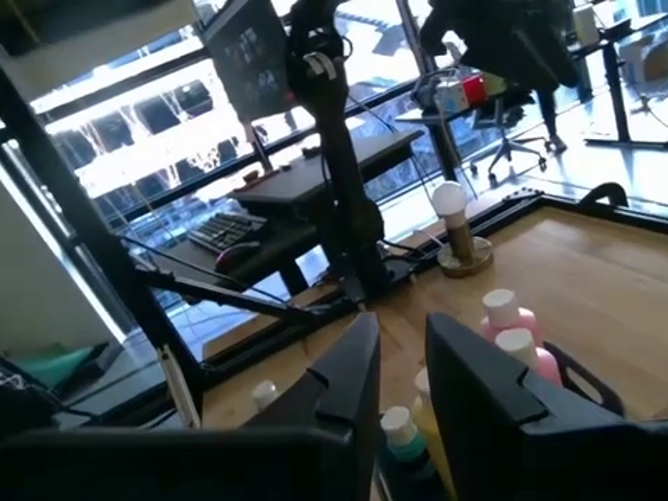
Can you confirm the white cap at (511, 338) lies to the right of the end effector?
yep
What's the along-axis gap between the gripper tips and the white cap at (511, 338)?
It's 19.1 centimeters.
